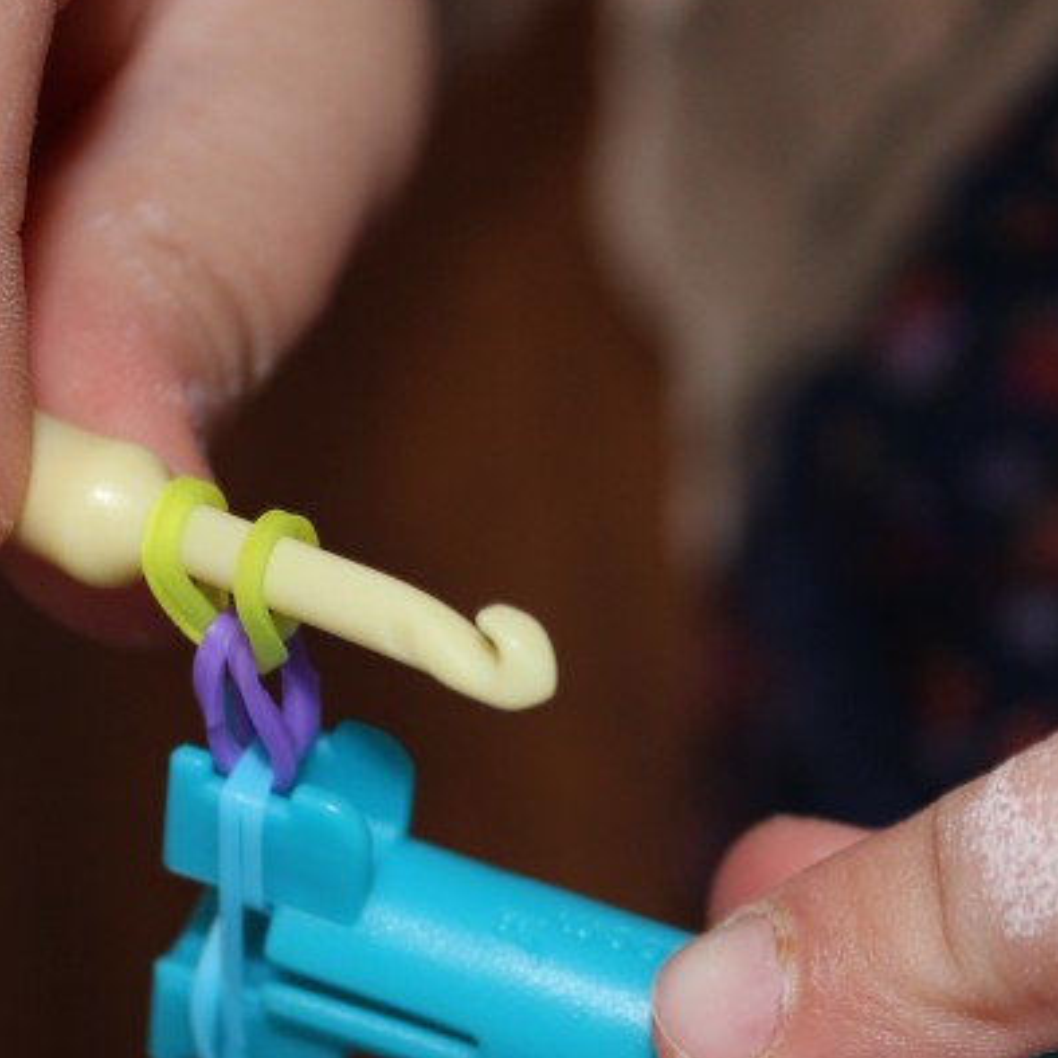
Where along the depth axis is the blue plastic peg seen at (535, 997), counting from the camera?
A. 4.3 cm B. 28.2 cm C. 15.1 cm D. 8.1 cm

C

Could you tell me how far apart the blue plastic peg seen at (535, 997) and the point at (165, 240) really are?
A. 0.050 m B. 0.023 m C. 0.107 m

A

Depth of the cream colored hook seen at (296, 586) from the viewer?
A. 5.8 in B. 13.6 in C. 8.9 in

A

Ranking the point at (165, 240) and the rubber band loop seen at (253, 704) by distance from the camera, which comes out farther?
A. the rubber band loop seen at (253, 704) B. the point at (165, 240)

B

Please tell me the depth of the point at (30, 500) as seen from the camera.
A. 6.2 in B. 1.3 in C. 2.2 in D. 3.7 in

A

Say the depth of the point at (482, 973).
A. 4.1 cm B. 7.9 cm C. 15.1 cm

C

